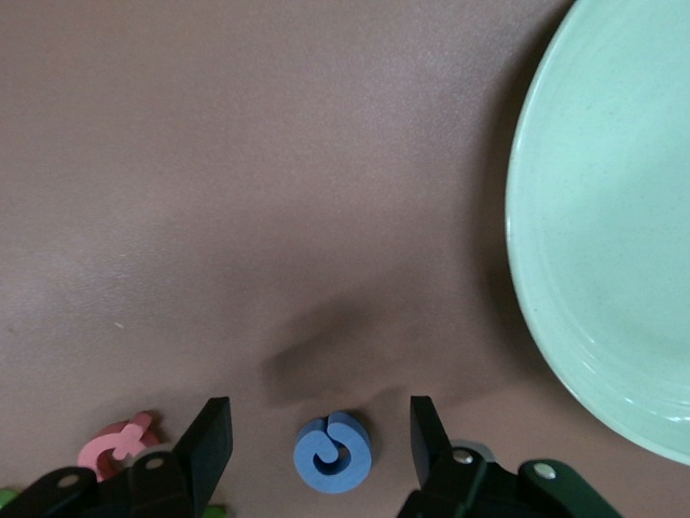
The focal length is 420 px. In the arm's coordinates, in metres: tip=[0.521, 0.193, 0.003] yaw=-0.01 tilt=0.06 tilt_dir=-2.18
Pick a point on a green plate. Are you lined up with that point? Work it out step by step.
Green plate: at (597, 204)
Where the gripper would land: (321, 402)
Gap right in the picture ≈ 0.103 m
Gap up in the picture ≈ 0.081 m
Picture right, in the arm's axes = (cos(yaw), sin(yaw)) = (cos(-0.01), sin(-0.01)) = (1.000, -0.010)
Picture up, in the arm's axes = (-sin(yaw), cos(yaw)) = (0.010, 1.000)
Move = gap right × picture right + gap up × picture up = 0.103 × (1.000, -0.010) + 0.081 × (0.010, 1.000) = (0.104, 0.080) m
Goal = tip + move = (0.521, 0.193) + (0.104, 0.080) = (0.625, 0.273) m
Distance to move = √(0.104² + 0.080²) = 0.131 m
Lined up (within 0.02 m)? 0.131 ≥ 0.02, so no
